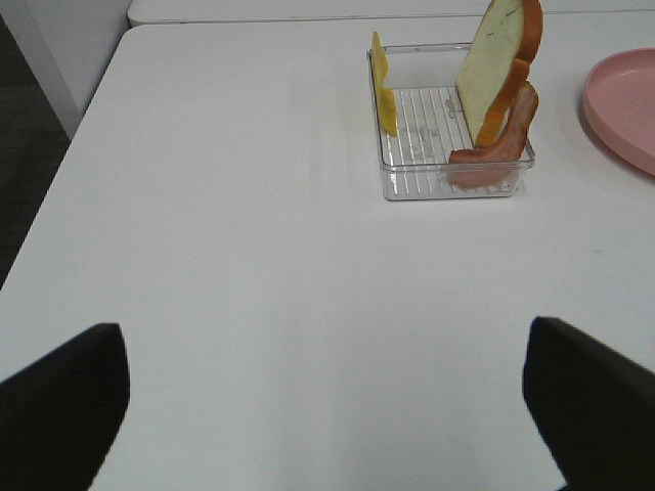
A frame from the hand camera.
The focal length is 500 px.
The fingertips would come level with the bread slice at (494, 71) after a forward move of 15.6 inches.
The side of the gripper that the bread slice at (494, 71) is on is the right.
